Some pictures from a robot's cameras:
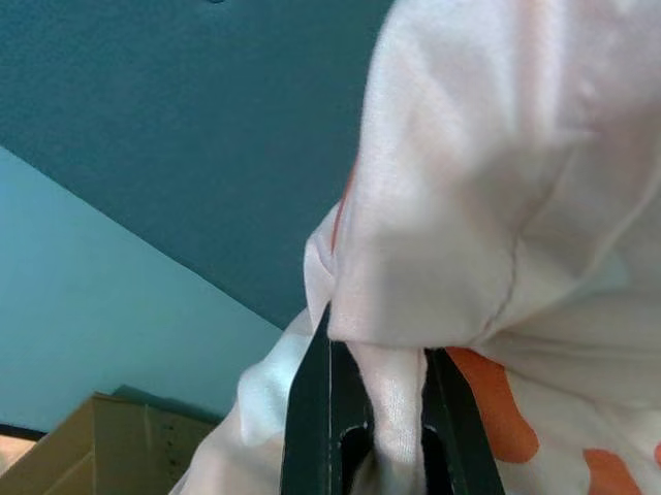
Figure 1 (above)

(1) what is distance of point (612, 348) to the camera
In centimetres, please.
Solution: The image puts point (612, 348) at a depth of 9.6 centimeters.
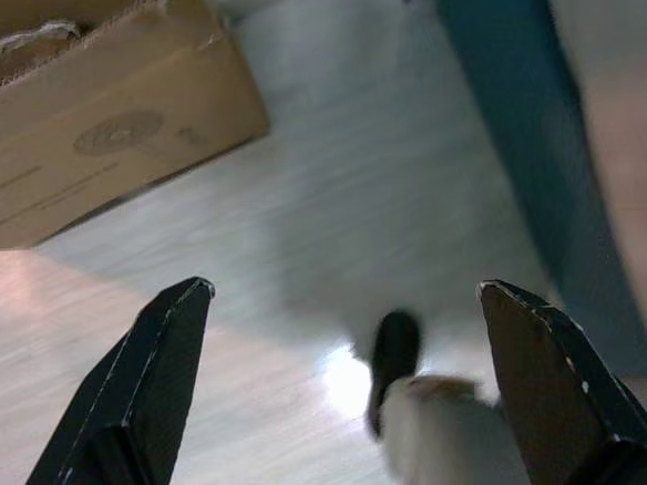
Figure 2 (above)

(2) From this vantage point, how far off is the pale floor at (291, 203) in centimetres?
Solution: In camera coordinates, the pale floor at (291, 203) has a depth of 64.0 centimeters.
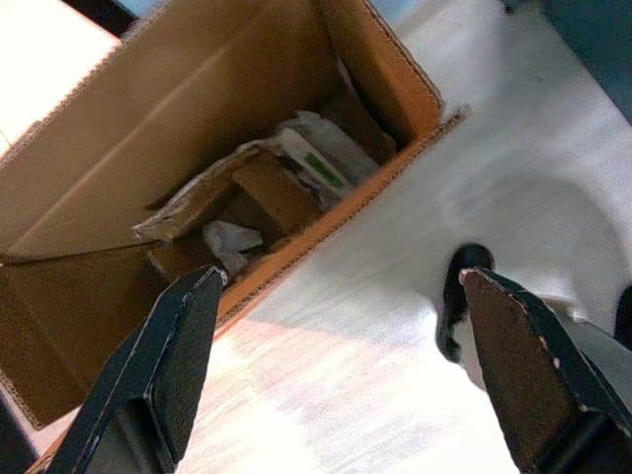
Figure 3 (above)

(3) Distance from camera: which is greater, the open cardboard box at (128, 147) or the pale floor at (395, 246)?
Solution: Checking the open cardboard box at (128, 147) against the pale floor at (395, 246), the farther from the camera turns out to be the pale floor.
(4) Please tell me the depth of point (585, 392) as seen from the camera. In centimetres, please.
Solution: The image puts point (585, 392) at a depth of 6.5 centimeters.
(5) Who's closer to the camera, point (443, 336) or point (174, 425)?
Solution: Between point (443, 336) and point (174, 425), the one closer to the camera is point (174, 425).
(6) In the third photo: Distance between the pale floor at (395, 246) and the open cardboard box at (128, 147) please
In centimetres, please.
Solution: The vector from the pale floor at (395, 246) to the open cardboard box at (128, 147) has a length of 40.3 centimeters.
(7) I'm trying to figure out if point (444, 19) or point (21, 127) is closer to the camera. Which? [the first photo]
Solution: In the comparison between point (444, 19) and point (21, 127), the closer to the camera is point (444, 19).
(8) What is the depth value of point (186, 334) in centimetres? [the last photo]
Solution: The z-distance from the camera to point (186, 334) is 8.0 centimeters.
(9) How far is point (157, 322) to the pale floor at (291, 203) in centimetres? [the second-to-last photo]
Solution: Going straight from point (157, 322) to the pale floor at (291, 203) covers 56.1 centimeters.
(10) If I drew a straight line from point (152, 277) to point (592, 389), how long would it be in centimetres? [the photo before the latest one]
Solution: The actual distance between point (152, 277) and point (592, 389) is close to 63.3 centimeters.
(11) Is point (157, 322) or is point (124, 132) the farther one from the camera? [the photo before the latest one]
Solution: Of point (157, 322) and point (124, 132), the one farther from the camera is point (124, 132).
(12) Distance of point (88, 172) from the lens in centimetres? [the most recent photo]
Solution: The estimated depth of point (88, 172) from the camera is 34.1 centimeters.
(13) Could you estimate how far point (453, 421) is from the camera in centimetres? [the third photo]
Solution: Point (453, 421) has a depth from the camera of 61.3 centimeters.
